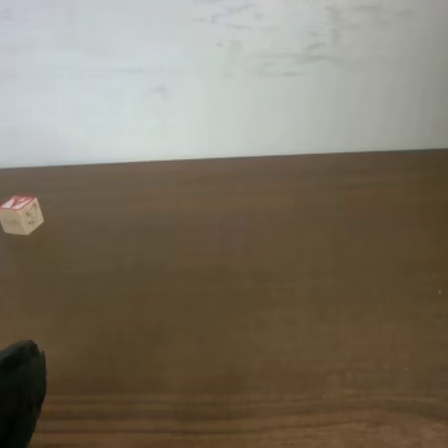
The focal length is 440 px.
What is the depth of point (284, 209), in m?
0.501
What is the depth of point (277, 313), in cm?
35.4
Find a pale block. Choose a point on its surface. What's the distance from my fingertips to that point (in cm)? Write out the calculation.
Where the fingertips would meet: pixel (252, 365), depth ~ 9.5 cm
Pale block: pixel (19, 212), depth ~ 45.7 cm
Forward = object depth - fingertip depth = 45.7 - 9.5 = 36.2 cm
Right of the fingertips ~ -24.5 cm
Down from the fingertips ~ -2.7 cm
Straight-line distance = sqrt(forward**2 + right**2 + down**2) = sqrt(36.2**2 + (-24.5)**2 + (-2.7)**2) = 43.8 cm
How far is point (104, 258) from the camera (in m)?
0.429
